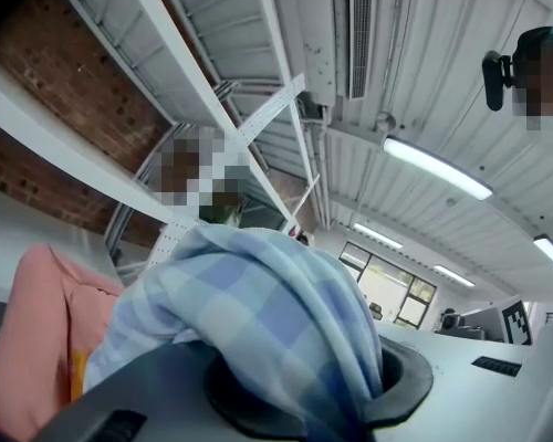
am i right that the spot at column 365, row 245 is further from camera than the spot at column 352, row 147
yep
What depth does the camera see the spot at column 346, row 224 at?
about 4.89 meters
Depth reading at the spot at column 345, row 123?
about 1.83 meters
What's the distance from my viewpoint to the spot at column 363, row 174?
about 2.49 meters
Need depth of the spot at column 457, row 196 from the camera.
about 1.45 meters
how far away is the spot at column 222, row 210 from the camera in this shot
about 1.18 meters
